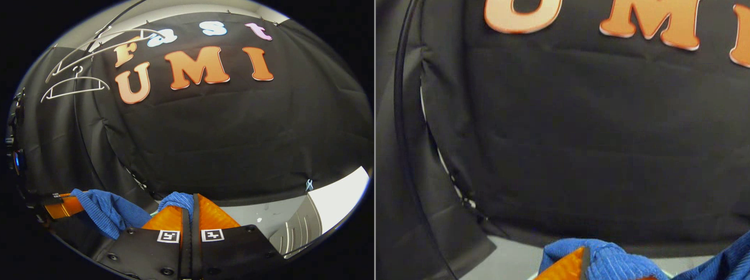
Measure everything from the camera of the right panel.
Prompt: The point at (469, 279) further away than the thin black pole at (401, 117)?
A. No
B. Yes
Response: B

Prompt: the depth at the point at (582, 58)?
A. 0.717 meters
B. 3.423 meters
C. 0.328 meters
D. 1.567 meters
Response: A

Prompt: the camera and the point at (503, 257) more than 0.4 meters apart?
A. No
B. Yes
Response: B

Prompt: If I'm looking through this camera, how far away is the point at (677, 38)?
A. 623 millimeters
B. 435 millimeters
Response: A

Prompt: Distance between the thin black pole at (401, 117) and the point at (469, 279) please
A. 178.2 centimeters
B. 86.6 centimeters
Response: B

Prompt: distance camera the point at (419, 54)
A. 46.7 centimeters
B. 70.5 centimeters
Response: B

